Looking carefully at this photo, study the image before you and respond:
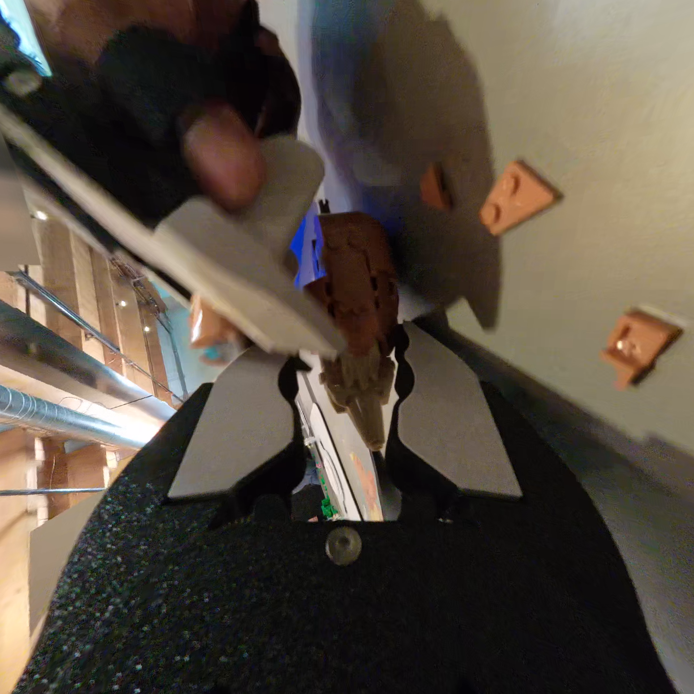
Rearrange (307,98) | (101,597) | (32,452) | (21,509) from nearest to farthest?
(101,597) → (307,98) → (21,509) → (32,452)

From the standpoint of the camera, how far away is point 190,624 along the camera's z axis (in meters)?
0.04

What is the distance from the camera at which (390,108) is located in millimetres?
110

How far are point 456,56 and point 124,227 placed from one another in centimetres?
10.1

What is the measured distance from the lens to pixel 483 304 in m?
0.10

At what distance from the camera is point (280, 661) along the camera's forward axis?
0.04 m

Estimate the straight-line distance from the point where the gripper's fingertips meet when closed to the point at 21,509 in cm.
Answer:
406.4

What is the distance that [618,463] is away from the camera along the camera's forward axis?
72 millimetres

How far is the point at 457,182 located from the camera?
92 mm

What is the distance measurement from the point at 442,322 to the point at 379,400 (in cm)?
4.1

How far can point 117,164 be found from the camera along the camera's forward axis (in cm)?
6.9

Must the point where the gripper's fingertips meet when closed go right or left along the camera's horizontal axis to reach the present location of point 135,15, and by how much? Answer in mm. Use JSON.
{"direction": "left", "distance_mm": 55}

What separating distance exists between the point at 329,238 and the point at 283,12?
163mm

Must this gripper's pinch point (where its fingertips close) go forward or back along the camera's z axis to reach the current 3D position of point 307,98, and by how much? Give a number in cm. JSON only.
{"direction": "forward", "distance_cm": 2.7}

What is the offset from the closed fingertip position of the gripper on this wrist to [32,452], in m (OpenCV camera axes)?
(-3.023, 1.027, 2.657)

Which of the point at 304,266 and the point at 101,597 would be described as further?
the point at 304,266

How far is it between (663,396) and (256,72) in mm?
139

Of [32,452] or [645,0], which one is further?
[32,452]

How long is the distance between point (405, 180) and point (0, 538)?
4.05 m

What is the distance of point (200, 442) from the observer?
0.07 m

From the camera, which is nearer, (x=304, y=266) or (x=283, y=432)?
(x=283, y=432)

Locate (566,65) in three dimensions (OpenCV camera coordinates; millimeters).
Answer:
(44, -57, 59)

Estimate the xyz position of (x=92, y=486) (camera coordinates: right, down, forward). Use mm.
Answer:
(-3098, 1699, 3542)

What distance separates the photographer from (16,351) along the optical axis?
2.48 m

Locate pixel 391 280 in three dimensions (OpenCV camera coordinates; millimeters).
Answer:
(18, -27, 119)

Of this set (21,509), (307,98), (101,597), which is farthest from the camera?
(21,509)

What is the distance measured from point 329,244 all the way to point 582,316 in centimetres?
8.3
